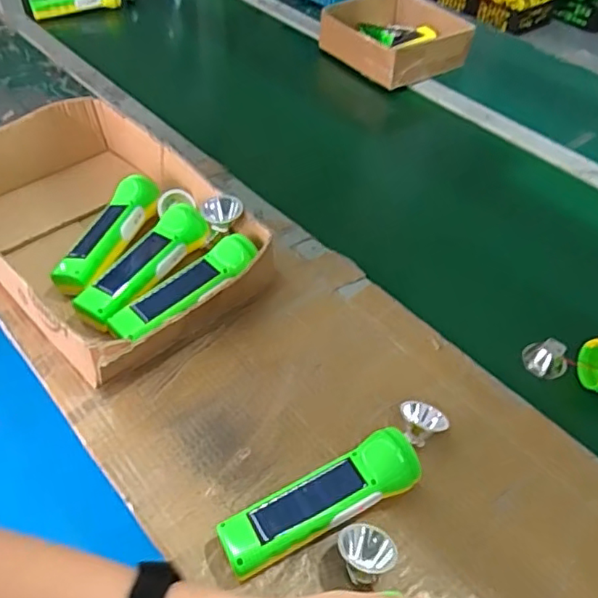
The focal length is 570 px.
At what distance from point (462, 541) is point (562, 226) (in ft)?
1.899

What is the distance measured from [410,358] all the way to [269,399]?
0.150 meters

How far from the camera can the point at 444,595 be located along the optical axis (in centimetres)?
42.5

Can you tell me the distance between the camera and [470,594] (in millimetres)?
428

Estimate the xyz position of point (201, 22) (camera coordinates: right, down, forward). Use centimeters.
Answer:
(-23.1, -65.8, 137.7)

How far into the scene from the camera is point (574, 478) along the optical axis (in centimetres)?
49.0

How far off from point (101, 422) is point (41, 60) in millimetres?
711

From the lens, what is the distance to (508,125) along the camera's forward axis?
2.964 ft

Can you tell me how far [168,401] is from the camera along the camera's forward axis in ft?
1.750

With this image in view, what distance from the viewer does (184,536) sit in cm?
45.1

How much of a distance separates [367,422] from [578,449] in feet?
0.633

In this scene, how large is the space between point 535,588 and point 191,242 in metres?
0.458

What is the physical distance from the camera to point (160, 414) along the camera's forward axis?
0.524m

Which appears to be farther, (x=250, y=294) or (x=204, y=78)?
(x=204, y=78)

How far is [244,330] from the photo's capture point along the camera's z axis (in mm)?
594

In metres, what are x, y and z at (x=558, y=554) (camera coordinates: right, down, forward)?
(0.210, 0.206, 0.450)

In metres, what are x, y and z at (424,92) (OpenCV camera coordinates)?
(0.215, -0.351, 0.969)

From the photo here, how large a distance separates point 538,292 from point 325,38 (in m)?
0.572

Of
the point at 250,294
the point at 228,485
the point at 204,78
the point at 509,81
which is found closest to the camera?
the point at 228,485

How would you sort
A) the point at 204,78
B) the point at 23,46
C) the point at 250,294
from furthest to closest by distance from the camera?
1. the point at 204,78
2. the point at 23,46
3. the point at 250,294

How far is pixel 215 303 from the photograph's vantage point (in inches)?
23.91

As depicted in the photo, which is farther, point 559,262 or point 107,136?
point 559,262

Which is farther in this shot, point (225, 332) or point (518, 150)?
point (518, 150)
